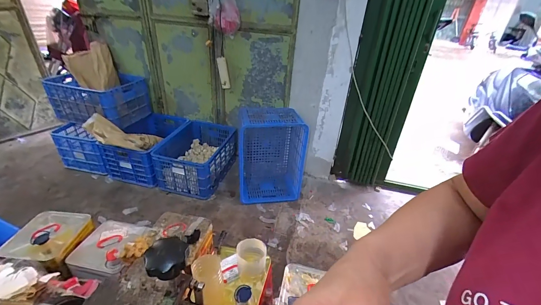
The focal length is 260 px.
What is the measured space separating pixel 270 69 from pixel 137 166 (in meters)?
1.127

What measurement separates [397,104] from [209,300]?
156.0 cm

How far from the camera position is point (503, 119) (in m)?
2.115

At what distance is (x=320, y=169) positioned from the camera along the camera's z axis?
1998mm

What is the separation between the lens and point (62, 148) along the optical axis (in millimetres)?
1817

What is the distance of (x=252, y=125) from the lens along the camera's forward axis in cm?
150.6

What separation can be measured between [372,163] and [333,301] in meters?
1.906

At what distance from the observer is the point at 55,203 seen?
69.01 inches

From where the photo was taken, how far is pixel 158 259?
0.803ft

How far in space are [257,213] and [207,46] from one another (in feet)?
3.718

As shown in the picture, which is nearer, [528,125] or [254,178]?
[528,125]

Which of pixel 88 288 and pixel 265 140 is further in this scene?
pixel 265 140

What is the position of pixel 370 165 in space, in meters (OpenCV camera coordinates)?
(0.766, 0.103, 1.957)

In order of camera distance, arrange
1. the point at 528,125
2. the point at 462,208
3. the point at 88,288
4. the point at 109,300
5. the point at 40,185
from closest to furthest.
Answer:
the point at 528,125 < the point at 462,208 < the point at 109,300 < the point at 88,288 < the point at 40,185

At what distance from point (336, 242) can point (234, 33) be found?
1.404 m

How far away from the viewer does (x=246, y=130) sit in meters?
1.680

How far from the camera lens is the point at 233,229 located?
158.0cm

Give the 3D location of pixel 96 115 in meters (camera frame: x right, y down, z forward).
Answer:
(-1.110, -0.233, 1.624)

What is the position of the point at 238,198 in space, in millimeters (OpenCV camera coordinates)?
(-236, 340, 1868)

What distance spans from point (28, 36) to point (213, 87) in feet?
4.805

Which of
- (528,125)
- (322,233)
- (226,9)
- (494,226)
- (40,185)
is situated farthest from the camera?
(40,185)

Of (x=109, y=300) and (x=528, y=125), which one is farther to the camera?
(x=109, y=300)

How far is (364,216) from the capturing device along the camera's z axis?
1731 mm
